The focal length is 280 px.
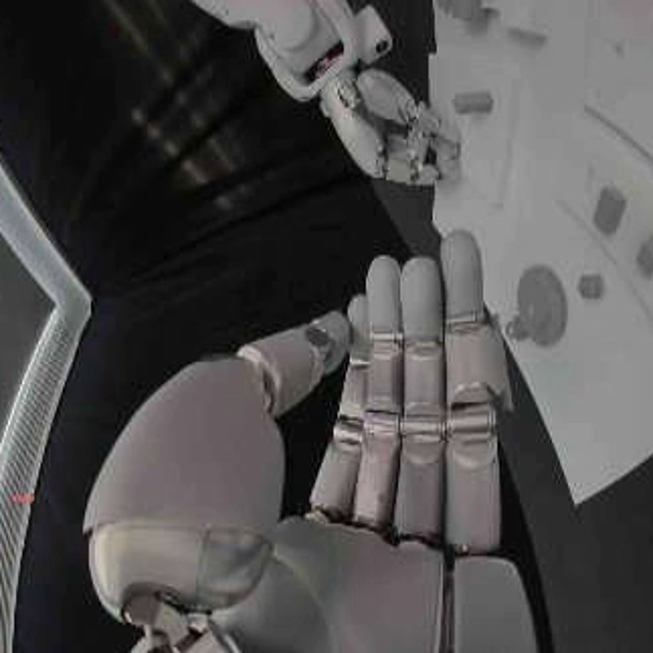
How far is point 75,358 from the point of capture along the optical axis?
1.104 m

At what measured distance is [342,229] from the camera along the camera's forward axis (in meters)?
1.251

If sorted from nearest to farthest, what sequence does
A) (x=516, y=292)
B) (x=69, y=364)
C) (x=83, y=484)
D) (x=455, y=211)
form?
(x=516, y=292) → (x=455, y=211) → (x=83, y=484) → (x=69, y=364)

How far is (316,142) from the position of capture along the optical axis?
1.294m

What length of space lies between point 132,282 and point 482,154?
64.79 inches

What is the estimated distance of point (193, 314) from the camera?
1107mm

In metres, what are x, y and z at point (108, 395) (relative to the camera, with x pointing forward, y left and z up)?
(0.952, 0.948, -0.221)

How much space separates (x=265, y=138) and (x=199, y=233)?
0.566 m

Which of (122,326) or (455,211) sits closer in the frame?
(455,211)

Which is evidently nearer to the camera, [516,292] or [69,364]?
[516,292]

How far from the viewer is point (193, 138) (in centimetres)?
112.9

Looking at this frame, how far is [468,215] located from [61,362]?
171.3cm

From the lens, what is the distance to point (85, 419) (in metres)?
0.901

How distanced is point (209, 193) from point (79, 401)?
1.065 metres

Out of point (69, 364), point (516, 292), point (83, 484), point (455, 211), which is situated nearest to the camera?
point (516, 292)

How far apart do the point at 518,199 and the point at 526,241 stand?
33 millimetres

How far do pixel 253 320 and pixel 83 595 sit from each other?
3.520 feet

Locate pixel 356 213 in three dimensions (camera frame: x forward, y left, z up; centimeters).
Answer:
(129.2, -14.7, 43.3)

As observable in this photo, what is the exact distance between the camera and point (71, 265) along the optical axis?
4.055 ft

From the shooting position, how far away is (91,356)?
3.562 ft

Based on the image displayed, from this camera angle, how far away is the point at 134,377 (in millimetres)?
981

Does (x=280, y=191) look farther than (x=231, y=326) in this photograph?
Yes

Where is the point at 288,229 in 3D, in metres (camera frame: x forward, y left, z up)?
(1.307, 0.180, 0.377)
